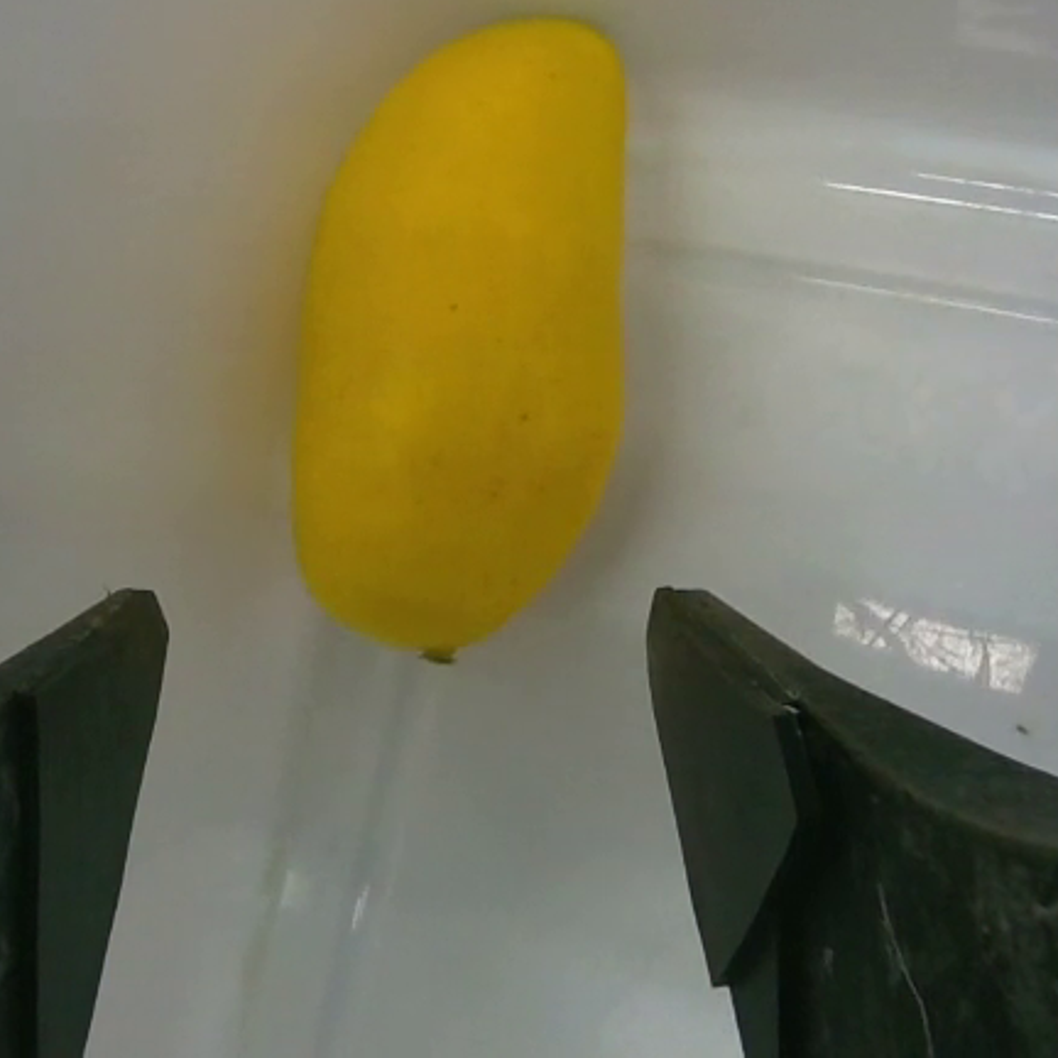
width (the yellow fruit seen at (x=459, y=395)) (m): 0.058
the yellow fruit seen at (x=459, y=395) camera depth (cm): 18.3
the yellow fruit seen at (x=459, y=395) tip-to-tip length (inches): 4.5
